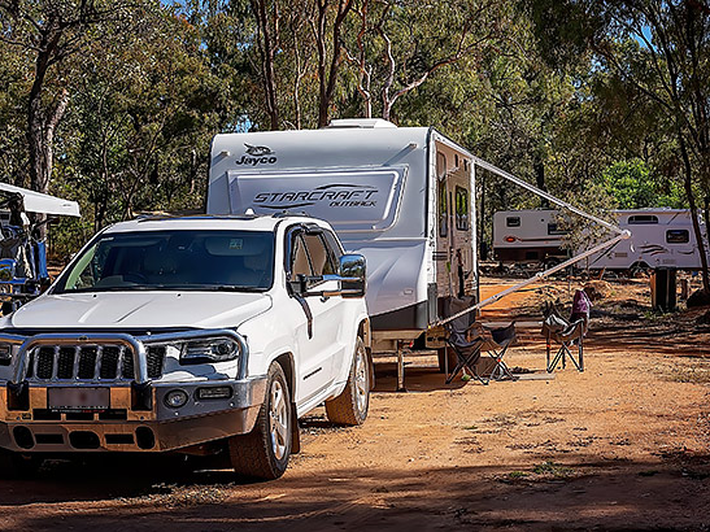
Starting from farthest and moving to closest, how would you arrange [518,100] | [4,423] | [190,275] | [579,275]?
[518,100] > [579,275] > [190,275] > [4,423]

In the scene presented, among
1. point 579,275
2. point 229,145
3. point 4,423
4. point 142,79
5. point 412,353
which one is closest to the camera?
point 4,423

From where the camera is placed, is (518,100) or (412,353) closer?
(412,353)

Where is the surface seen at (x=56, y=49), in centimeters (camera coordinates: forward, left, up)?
(2458, 657, 476)

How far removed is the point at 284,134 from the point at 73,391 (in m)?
6.42

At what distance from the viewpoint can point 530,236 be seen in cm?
4496

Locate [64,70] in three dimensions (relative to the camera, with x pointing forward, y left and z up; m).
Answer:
(29.11, 7.58, 5.09)

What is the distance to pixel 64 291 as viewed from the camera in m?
8.12

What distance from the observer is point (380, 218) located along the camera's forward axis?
11771 millimetres

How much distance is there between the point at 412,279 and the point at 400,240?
53 cm

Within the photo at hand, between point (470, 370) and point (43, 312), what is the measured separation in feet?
22.4

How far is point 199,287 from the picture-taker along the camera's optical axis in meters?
7.82

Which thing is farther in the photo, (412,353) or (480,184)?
(480,184)

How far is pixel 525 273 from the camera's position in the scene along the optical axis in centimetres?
4575

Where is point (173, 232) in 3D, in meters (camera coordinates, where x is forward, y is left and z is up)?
(8.46, 1.38, 0.25)

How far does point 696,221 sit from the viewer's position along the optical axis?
20519 mm

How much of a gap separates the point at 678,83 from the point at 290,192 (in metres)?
12.2

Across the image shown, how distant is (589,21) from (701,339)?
612cm

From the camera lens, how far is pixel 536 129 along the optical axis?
5251 cm

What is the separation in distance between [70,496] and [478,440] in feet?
11.5

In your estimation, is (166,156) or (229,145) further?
(166,156)

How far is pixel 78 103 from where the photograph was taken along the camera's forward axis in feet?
140

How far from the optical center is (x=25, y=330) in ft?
22.6
